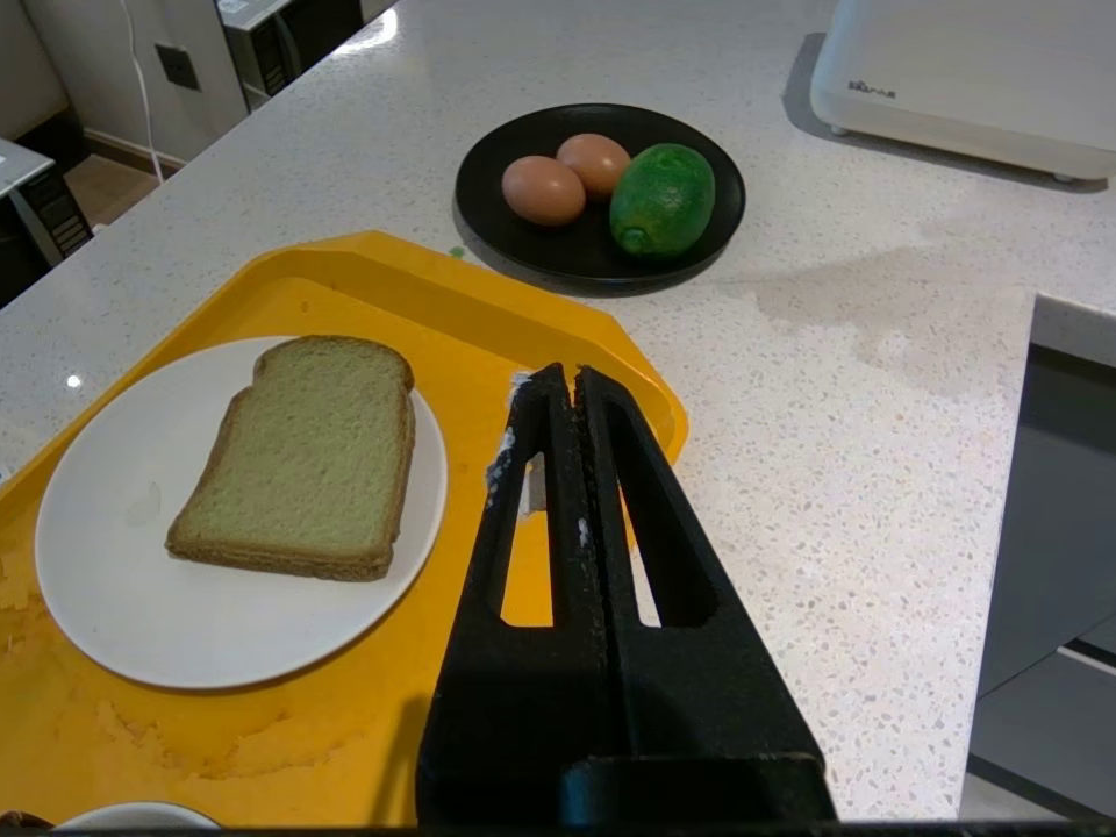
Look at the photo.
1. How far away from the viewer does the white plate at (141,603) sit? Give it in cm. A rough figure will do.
Around 36 centimetres
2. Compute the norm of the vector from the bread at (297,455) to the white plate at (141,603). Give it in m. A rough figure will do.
Around 0.10 metres
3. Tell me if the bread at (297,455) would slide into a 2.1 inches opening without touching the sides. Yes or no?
No
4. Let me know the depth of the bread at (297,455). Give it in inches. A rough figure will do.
Around 15 inches
